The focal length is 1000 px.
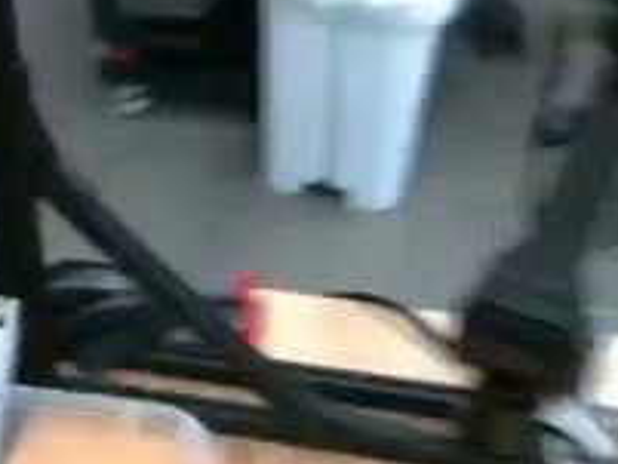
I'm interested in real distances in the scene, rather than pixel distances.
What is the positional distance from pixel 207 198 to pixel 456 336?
6.231ft

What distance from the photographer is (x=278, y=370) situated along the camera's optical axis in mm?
753

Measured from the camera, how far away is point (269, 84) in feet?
8.112

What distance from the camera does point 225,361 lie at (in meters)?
0.741

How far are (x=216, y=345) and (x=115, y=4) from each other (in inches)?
90.45

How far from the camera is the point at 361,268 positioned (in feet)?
7.779

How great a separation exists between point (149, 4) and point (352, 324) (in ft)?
6.985

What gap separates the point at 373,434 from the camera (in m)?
0.755

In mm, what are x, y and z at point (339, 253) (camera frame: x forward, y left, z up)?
(2413, -62, -54)

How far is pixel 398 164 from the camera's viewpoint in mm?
2537

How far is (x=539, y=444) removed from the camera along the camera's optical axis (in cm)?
75.6

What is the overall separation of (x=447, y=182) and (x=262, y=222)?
50.4 cm

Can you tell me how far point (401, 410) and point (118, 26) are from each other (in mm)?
2303

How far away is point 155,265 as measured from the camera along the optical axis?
709 millimetres

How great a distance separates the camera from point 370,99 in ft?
8.008

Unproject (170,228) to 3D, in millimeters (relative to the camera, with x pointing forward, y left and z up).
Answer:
(2464, 344, 7)

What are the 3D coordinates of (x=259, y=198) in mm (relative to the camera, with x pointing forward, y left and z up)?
(2589, 133, 83)

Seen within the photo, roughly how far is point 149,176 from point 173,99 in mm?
436
